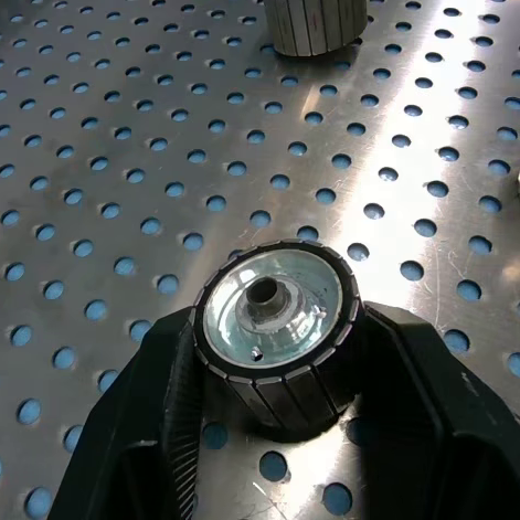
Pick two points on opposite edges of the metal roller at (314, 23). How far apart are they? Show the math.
Real span ≈ 3.7 cm
Opposite edges: (268, 23), (365, 23)
Span in the image = 365 − 268 = 97 px
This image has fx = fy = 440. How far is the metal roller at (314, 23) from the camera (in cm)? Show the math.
Depth = focal length × real span / span in the image = 440 × 3.7 / 97 = 16.8 cm
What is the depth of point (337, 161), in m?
0.145
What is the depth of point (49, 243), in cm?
14.0
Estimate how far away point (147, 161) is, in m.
0.155
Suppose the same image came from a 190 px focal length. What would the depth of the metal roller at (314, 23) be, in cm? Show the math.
Depth = focal length × real span / span in the image = 190 × 3.7 / 97 = 7.2 cm
